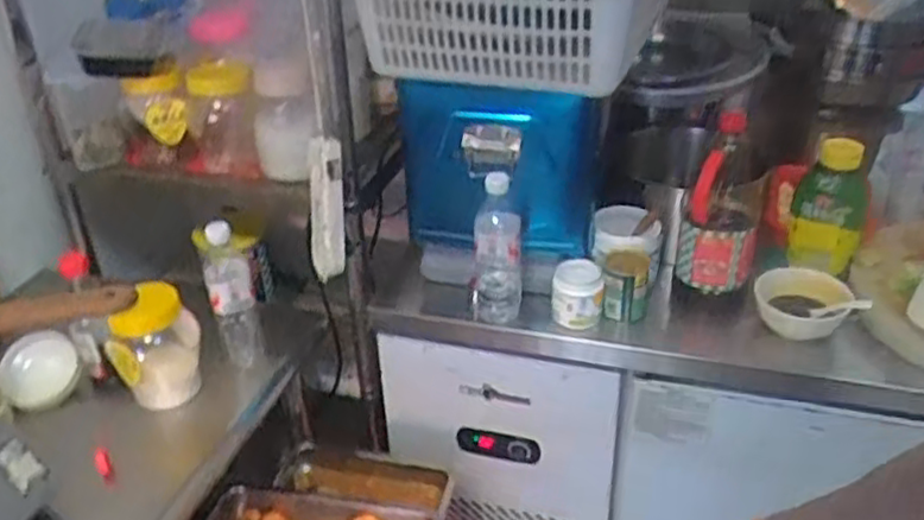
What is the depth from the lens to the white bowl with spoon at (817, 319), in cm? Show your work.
Edges: (755, 302), (871, 302)
True span parallel to the image plane ≈ 16.3 cm
Span in the image = 871 - 755 = 116 px
Focal length ≈ 810 px
Distance = focal length * true span / span in the image = 810 * 16.3 / 116 = 113.8 cm
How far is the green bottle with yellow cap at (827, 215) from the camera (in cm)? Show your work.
Edges: (844, 137), (817, 269)
True span parallel to the image plane ≈ 18.8 cm
Span in the image = sqrt((844 - 817)^2 + (269 - 137)^2) = 135 px
Distance = focal length * true span / span in the image = 810 * 18.8 / 135 = 112.8 cm
